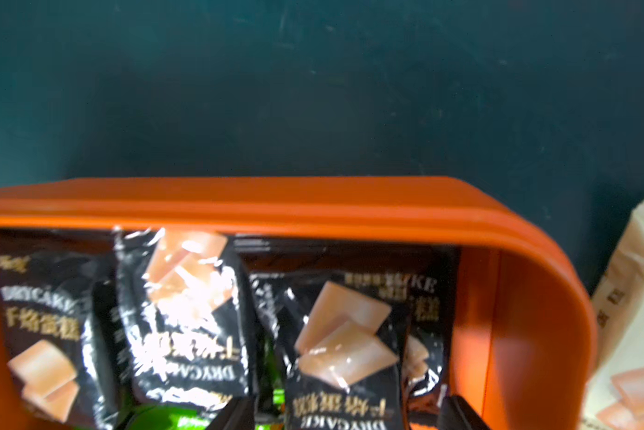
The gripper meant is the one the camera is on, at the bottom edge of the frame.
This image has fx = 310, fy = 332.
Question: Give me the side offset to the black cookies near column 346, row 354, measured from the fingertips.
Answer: 0.1 centimeters to the left

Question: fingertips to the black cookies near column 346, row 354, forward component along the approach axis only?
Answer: 0.5 centimeters

